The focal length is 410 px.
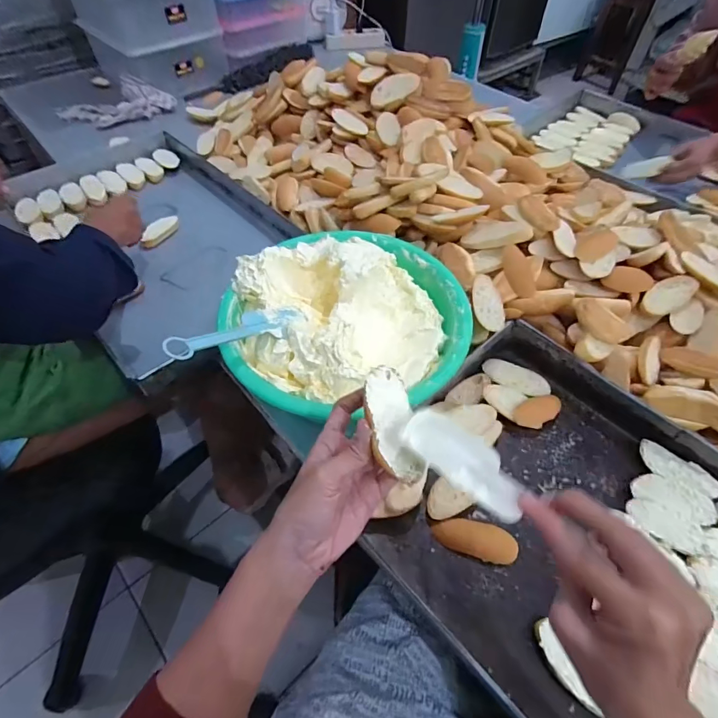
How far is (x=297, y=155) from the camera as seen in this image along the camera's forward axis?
32.87 inches

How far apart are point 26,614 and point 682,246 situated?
4.718 feet

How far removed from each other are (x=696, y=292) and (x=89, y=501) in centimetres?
95.0

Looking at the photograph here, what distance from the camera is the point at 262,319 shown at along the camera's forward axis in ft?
1.61

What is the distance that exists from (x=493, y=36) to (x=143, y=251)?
2.24 m

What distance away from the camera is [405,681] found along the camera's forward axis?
40.5cm

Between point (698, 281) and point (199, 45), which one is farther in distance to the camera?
point (199, 45)

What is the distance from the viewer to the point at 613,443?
1.745 feet

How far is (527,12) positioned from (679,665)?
2784mm

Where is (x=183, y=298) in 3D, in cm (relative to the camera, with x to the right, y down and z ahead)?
(-29.4, -10.2, 69.7)

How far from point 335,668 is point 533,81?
283.2 cm

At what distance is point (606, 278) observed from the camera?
1.917ft

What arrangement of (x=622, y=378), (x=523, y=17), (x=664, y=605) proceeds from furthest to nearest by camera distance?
(x=523, y=17) → (x=622, y=378) → (x=664, y=605)

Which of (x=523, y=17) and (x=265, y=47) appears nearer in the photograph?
(x=265, y=47)

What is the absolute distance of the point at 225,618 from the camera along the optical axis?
301 mm

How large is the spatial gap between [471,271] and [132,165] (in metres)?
0.77

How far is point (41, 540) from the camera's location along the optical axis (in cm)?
58.5

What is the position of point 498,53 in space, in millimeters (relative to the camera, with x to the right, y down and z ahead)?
(732, -1600, 2173)

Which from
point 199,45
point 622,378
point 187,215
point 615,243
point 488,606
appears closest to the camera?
point 488,606

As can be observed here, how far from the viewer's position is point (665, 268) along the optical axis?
1.938ft

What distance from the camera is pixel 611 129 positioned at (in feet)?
3.32

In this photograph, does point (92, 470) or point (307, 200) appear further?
point (307, 200)

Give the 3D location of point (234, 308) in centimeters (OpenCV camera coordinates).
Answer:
(-15.8, -6.4, 52.6)
